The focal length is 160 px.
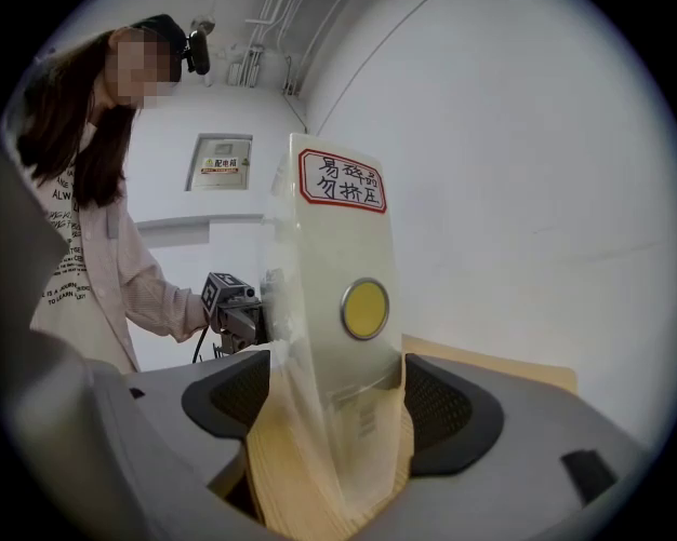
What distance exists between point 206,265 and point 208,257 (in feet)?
0.176

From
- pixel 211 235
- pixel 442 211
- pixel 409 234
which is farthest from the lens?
pixel 211 235

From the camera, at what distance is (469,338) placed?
14.60 inches

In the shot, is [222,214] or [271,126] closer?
[222,214]

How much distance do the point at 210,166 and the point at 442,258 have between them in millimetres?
1442

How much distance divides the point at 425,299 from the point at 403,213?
0.303 meters

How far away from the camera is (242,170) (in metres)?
0.953

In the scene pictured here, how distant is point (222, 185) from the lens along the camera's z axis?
89.4cm

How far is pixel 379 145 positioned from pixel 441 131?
11.01 inches

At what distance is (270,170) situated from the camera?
103.4cm

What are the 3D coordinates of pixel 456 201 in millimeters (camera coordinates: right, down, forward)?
(324, -189, 370)

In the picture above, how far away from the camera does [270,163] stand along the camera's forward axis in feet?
3.390

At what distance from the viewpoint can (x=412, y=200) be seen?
492mm

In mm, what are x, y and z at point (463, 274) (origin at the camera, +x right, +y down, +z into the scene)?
(341, 12, 383)

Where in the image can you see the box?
[343, 349]

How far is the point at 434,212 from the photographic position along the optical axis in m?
0.435

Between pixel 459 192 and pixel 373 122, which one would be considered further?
pixel 373 122

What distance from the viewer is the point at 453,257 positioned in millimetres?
403
